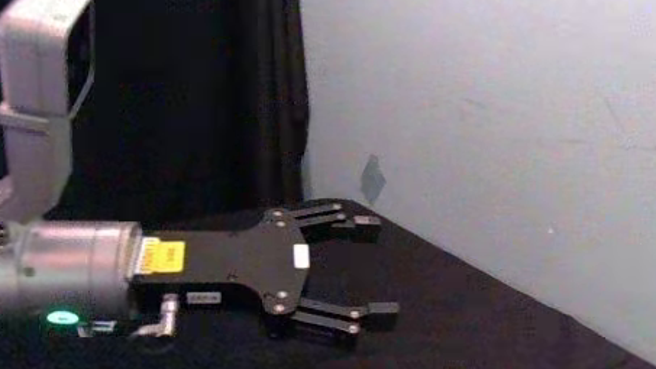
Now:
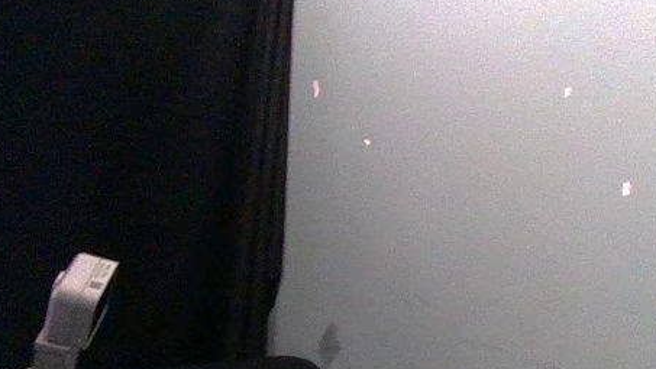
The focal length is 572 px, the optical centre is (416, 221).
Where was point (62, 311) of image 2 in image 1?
[19, 53]
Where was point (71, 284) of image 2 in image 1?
[21, 16]
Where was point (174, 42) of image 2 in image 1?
out of view
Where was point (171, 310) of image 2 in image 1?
[196, 163]
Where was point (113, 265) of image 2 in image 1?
out of view
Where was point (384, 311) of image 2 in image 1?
[432, 128]
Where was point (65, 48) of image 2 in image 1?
out of view
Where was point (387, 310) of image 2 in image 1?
[436, 125]
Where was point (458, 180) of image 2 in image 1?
out of view
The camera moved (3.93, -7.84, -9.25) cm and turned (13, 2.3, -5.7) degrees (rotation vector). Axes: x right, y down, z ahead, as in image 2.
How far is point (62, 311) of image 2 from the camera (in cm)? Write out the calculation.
In image 1: (19, 53)
Lens distortion: small
With the camera's turn undone = (19, 53) rotated by (-13, -2.3, 5.7) degrees = (16, 146)
Shift in y = 146 − 311 = -165 px
Pixels from centre = 146 − 221 = -75 px
Depth = (focal length × move down − pixels from centre × move ahead) ÷ shift = (572 × (-7.84) − (-75) × (-9.25)) ÷ (-165) = (-4484.48 − 693.75) ÷ (-165) = -5178.23 ÷ (-165) = 31.4 cm
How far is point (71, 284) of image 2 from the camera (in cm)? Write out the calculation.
In image 1: (21, 16)
Lens distortion: small
With the camera's turn undone = (21, 16) rotated by (-13, -2.3, 5.7) degrees = (27, 113)
Shift in y = 113 − 284 = -171 px
Pixels from centre = 113 − 221 = -108 px
Depth = (focal length × move down − pixels from centre × move ahead) ÷ shift = (572 × (-7.84) − (-108) × (-9.25)) ÷ (-171) = (-4484.48 − 999) ÷ (-171) = -5483.48 ÷ (-171) = 32.1 cm
